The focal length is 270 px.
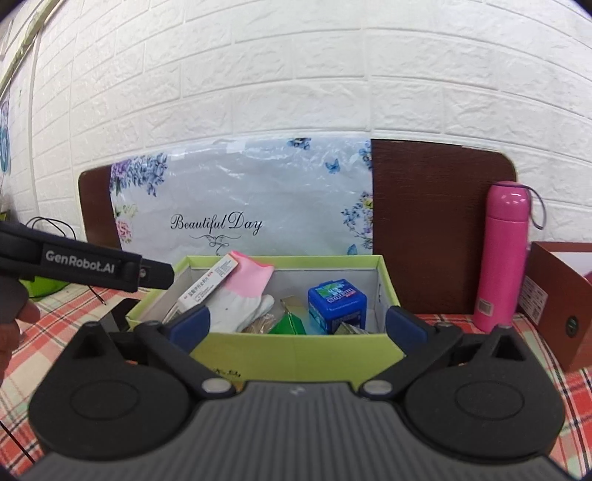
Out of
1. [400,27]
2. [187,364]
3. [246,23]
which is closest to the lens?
[187,364]

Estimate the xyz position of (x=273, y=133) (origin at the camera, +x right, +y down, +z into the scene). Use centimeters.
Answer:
(-3.2, -15.3, 37.4)

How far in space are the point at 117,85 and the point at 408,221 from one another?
597 mm

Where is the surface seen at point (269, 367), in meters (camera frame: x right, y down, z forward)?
(-0.025, 0.118, 0.235)

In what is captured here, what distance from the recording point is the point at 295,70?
33.6 cm

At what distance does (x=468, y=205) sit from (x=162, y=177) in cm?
46.7

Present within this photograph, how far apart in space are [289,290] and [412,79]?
1.109 ft

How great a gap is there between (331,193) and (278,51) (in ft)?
0.737

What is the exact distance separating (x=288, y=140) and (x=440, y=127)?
0.209 meters

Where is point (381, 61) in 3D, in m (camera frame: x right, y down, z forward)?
(0.115, -0.240, 0.303)

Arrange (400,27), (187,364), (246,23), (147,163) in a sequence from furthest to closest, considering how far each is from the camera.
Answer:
1. (147,163)
2. (246,23)
3. (400,27)
4. (187,364)

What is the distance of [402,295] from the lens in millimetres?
374

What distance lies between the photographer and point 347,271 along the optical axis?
35.9 centimetres

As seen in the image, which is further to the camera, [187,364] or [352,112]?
[352,112]

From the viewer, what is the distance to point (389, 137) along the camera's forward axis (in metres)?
0.336

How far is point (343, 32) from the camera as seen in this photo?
0.300 meters

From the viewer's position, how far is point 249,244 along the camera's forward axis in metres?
0.409

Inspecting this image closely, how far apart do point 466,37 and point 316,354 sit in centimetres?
44.5

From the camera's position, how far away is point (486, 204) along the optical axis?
0.999 feet

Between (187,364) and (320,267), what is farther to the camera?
(320,267)

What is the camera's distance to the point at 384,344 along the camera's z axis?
0.210 m

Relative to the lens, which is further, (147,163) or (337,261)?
(147,163)

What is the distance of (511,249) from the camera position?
0.259 meters
